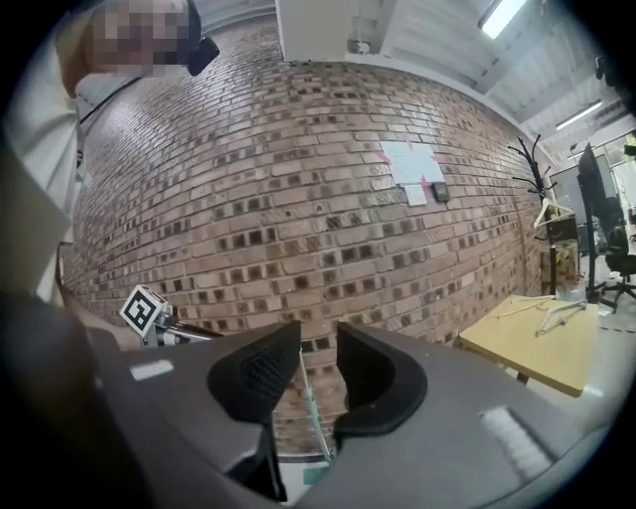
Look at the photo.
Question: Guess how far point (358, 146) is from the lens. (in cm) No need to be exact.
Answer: 55 centimetres

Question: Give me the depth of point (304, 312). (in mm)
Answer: 498 millimetres

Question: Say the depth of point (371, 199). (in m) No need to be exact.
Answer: 0.53 metres

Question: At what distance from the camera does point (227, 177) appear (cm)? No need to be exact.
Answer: 52 centimetres

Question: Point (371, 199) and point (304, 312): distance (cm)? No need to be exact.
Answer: 48 centimetres

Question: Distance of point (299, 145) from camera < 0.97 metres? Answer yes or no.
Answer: yes

